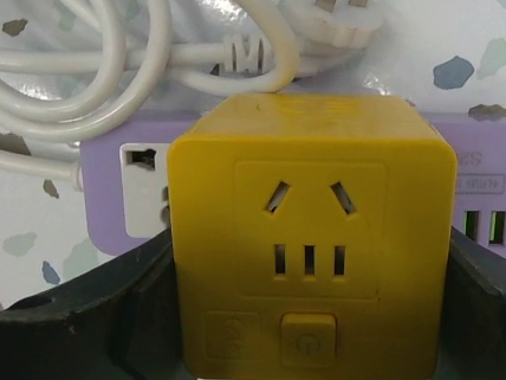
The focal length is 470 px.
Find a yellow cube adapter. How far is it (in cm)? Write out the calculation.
Location: (310, 237)
Opposite edges: (172, 234), (450, 241)
Size in the image = √((450 − 172)² + (241 − 234)²) = 278 px
True size ≈ 5.8 cm
Distance from the camera = focal length × true size / size in the image = 470 × 5.8 / 278 = 9.8 cm
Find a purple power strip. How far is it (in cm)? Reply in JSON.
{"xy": [497, 190], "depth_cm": 15.6}
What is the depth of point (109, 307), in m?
0.072
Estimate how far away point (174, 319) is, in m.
0.102
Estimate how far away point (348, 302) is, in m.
0.099
